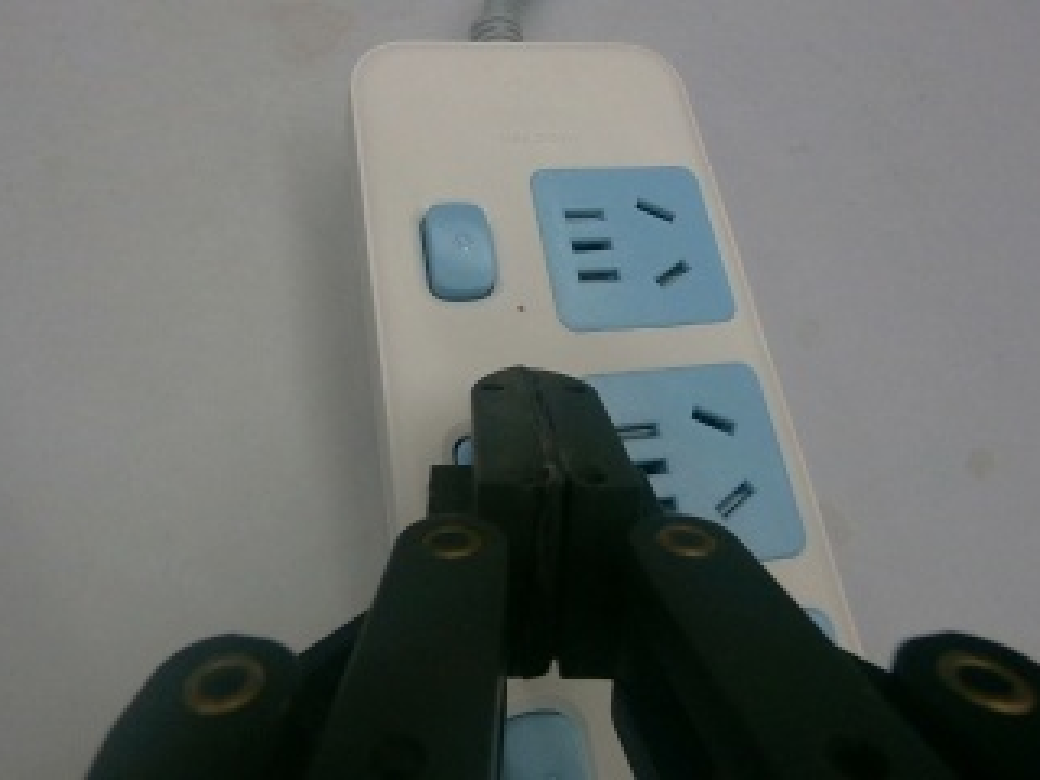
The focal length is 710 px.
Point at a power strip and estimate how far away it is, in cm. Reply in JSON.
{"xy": [557, 264], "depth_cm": 12.6}
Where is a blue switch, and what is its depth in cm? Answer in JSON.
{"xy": [456, 238], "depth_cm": 12.3}
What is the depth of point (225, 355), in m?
0.141
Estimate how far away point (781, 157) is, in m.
0.181
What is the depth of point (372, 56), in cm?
13.7
